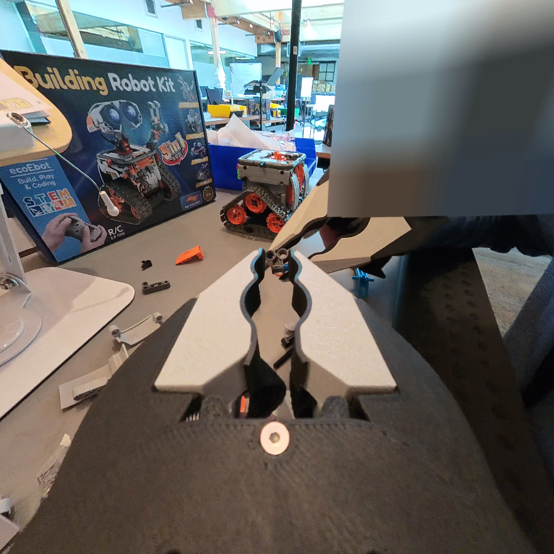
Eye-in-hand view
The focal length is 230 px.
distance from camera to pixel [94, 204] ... 339 millimetres.
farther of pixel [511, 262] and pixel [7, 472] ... Pixel [511, 262].
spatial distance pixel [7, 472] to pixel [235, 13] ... 7464 millimetres.
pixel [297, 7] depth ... 1161 millimetres.
